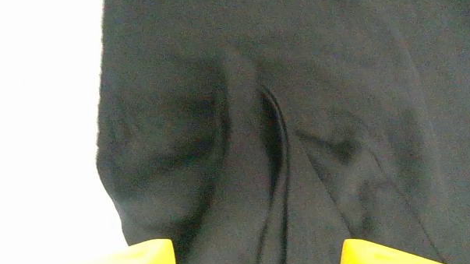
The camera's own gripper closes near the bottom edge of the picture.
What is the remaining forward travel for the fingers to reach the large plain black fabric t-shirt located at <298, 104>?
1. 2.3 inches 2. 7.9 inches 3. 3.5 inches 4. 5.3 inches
3
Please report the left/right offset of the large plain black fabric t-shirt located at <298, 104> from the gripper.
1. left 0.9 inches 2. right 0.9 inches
2
